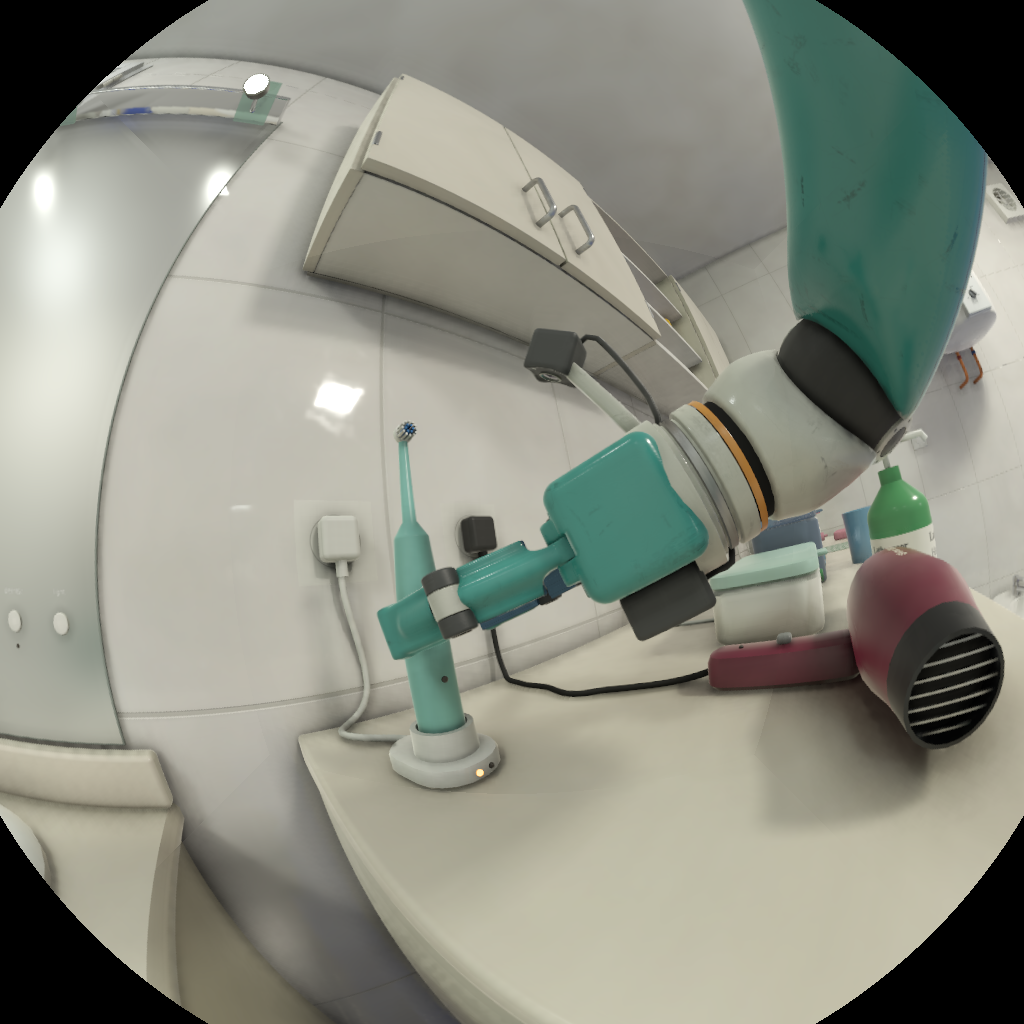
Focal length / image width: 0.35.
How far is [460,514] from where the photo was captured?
409 mm

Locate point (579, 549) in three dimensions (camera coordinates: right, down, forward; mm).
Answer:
(24, 13, 125)

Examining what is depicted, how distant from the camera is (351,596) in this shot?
0.302m

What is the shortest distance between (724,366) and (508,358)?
1178 millimetres

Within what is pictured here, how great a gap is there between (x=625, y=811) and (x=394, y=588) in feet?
0.922

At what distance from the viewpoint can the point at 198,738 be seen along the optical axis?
169mm

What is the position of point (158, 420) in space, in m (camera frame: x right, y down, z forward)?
(-0.315, -0.082, 0.201)

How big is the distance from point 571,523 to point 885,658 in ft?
0.505

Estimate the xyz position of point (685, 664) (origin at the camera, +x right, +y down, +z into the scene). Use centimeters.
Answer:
(16.9, 14.8, 30.0)

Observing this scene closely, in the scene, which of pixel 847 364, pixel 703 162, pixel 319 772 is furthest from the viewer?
pixel 703 162

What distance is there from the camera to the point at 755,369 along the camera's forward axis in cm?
11.0

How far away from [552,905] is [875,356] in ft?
0.689

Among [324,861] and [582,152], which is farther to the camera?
[582,152]

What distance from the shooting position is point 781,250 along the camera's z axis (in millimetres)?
1143

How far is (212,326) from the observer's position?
243mm

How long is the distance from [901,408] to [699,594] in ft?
0.363

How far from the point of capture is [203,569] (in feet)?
0.707

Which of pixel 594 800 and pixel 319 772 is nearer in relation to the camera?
pixel 594 800

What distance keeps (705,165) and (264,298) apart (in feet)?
5.720

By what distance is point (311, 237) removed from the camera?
0.335 metres

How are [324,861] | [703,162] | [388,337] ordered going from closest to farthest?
[324,861]
[388,337]
[703,162]

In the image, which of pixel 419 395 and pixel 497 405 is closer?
pixel 419 395

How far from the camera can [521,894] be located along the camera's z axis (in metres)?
0.074
